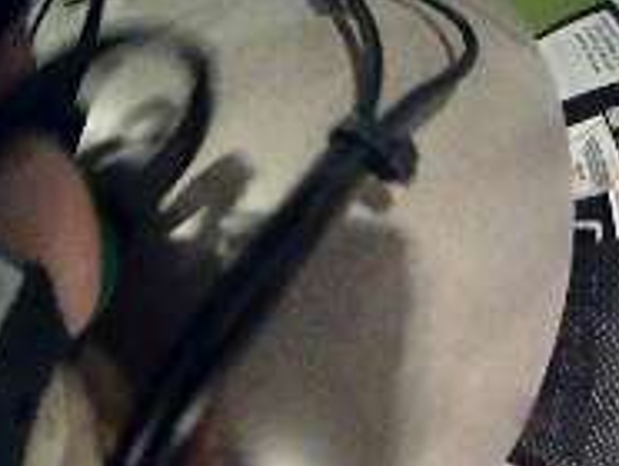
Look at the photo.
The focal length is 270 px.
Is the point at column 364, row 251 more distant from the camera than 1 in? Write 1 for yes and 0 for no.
1
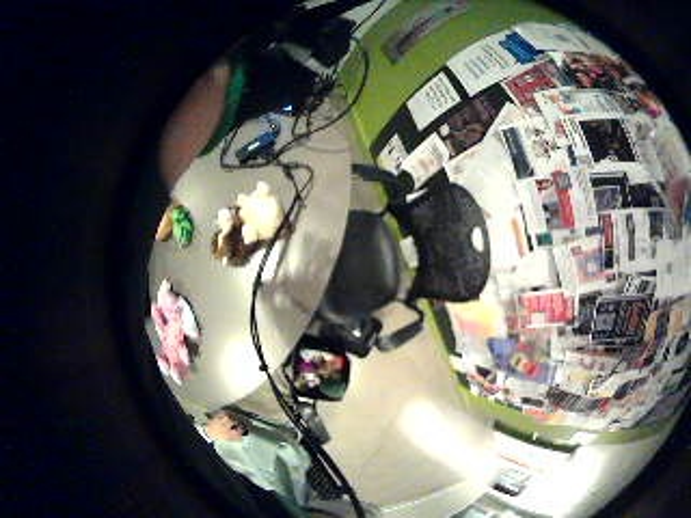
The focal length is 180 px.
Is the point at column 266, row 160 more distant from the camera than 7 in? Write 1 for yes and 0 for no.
1
